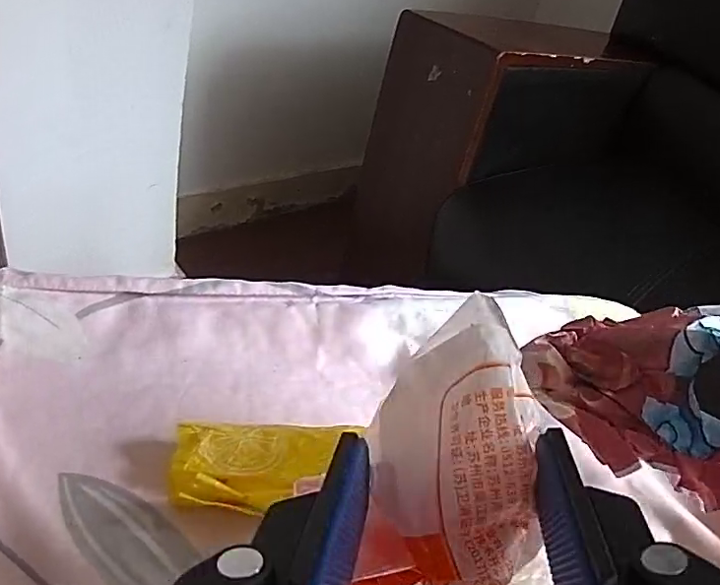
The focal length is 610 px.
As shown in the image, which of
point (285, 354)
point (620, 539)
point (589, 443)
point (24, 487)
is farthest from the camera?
point (285, 354)

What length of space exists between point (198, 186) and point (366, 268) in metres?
0.446

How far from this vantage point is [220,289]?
30.6cm

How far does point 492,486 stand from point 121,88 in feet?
2.481

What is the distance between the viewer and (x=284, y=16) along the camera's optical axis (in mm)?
1059

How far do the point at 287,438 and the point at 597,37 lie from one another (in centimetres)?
106.7

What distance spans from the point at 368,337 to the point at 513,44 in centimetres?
58.3

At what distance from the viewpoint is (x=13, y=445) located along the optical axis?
0.224m

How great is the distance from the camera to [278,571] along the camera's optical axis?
0.253 ft

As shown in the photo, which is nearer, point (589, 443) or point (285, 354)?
point (589, 443)

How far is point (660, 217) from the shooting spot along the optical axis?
0.853 metres

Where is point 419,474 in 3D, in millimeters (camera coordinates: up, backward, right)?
(-36, -116, 11)

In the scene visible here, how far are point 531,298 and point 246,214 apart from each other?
3.239 feet

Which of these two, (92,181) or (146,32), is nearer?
(146,32)

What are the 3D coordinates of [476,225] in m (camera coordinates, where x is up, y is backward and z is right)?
(0.085, -0.753, 0.146)

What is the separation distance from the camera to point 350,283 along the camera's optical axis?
1.008m

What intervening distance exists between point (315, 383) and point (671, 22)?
104.8cm

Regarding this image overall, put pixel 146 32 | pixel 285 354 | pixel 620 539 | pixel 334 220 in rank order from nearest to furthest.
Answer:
pixel 620 539 < pixel 285 354 < pixel 146 32 < pixel 334 220

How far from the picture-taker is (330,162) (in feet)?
4.503

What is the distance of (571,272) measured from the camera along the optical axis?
0.664 m

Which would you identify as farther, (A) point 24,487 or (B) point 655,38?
(B) point 655,38

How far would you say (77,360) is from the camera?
0.268m

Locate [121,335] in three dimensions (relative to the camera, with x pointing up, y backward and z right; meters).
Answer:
(-0.020, -0.282, -0.118)
